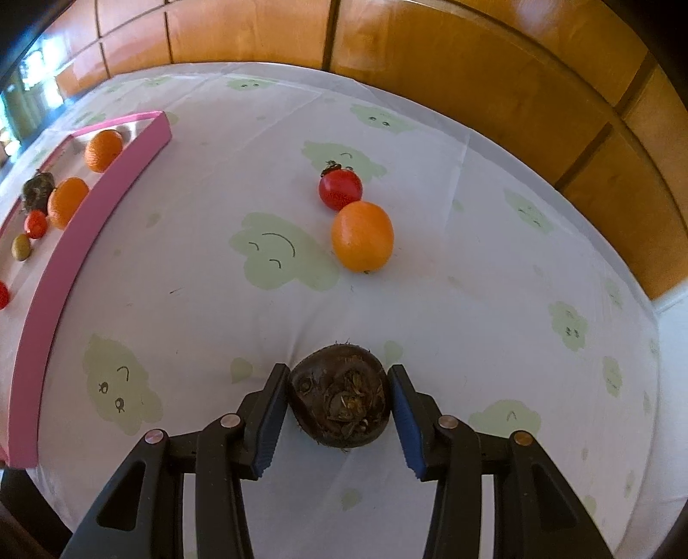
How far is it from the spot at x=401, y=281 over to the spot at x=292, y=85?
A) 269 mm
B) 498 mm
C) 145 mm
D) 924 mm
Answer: A) 269 mm
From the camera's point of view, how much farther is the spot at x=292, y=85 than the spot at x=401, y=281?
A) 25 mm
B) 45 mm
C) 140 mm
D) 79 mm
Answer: D) 79 mm
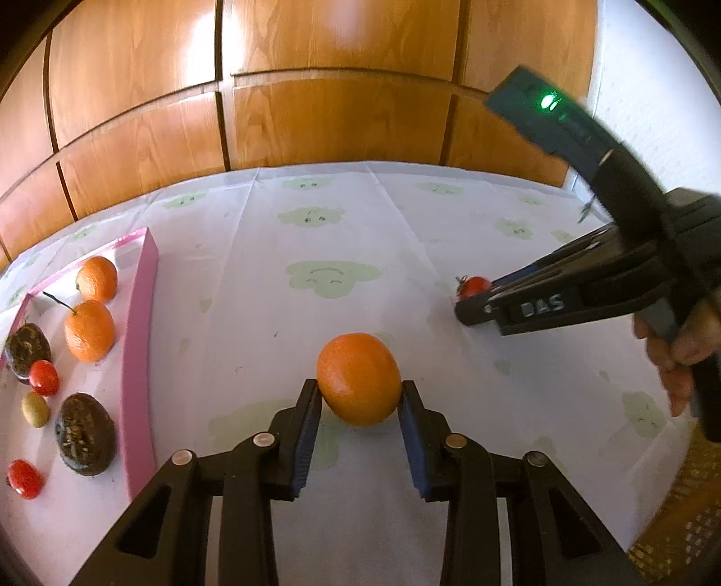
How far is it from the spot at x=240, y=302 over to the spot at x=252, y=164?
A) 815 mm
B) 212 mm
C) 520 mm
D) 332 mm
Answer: D) 332 mm
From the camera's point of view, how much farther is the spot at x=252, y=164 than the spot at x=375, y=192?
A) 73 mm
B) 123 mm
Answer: A) 73 mm
